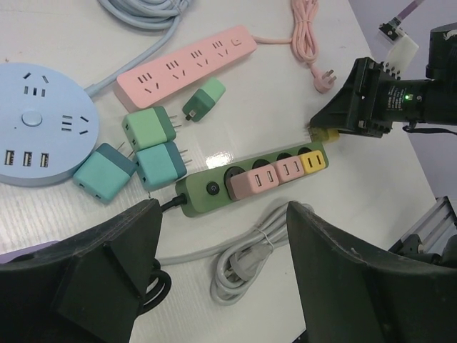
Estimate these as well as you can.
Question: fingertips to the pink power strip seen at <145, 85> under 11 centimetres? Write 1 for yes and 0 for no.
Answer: 0

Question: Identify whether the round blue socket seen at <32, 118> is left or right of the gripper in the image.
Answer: Left.

